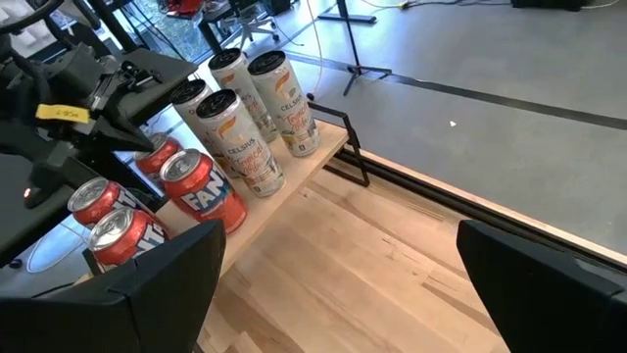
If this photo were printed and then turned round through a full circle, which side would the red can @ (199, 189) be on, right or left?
Left
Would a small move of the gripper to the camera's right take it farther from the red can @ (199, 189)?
Yes
